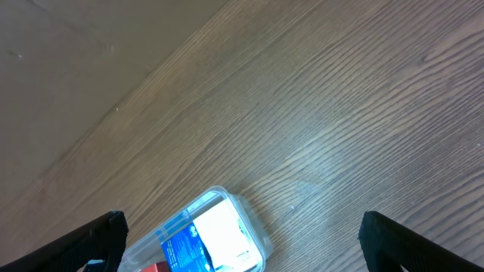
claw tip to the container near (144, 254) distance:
45 centimetres
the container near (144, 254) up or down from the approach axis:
down
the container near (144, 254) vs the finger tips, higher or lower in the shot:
lower
